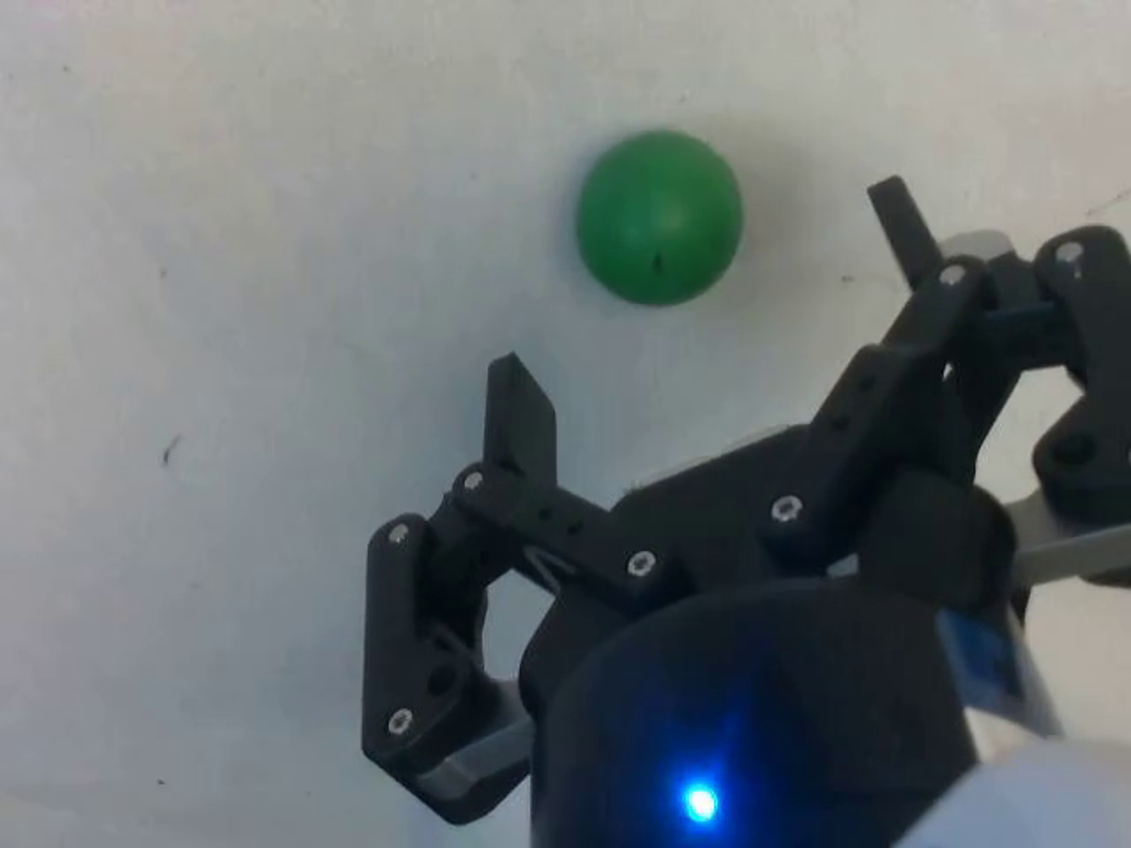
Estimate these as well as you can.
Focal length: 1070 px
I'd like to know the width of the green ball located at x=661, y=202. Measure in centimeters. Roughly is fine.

4 cm.

